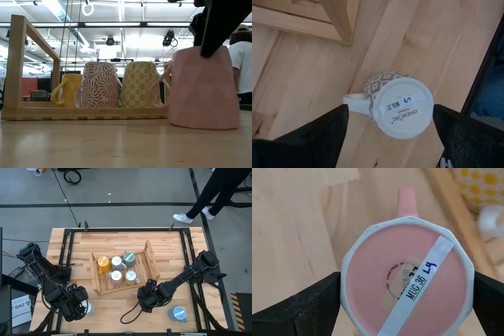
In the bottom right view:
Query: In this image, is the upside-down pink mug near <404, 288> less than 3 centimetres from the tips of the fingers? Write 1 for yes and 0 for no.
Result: 1
